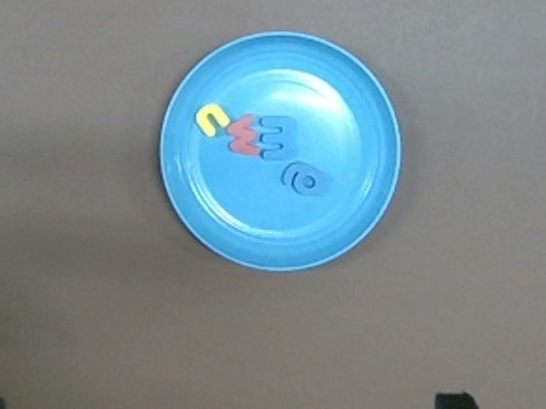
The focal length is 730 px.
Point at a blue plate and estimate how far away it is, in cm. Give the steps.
Pixel: (281, 131)
Opposite edges: (196, 235), (364, 67)
Size in pixels = √((364 − 196)² + (235 − 67)²) = 238 px
True size ≈ 19.6 cm
Distance from the camera = focal length × true size / size in pixels = 730 × 19.6 / 238 = 60.1 cm
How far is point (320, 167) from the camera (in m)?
0.612
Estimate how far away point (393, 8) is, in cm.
60.1
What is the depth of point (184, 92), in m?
0.591
